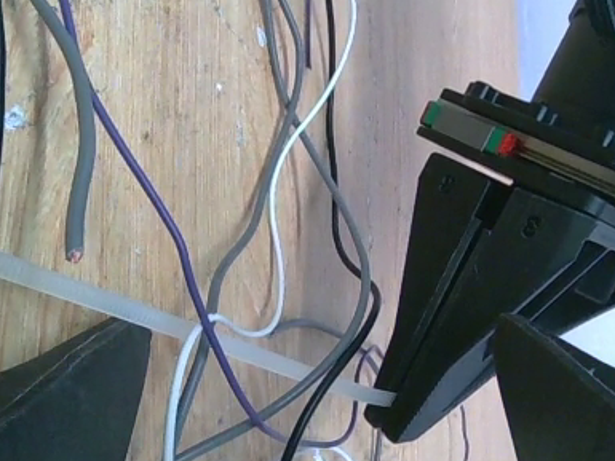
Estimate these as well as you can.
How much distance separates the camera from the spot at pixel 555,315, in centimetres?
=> It's 19.5 cm away.
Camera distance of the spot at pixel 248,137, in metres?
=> It's 0.210 m away.
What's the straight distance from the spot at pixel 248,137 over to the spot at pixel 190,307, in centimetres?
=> Approximately 6.2 cm.
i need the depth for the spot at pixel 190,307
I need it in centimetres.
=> Around 17.9 cm.
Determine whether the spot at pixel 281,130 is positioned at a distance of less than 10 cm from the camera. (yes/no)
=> No
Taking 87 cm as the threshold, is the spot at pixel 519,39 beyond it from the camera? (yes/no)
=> No
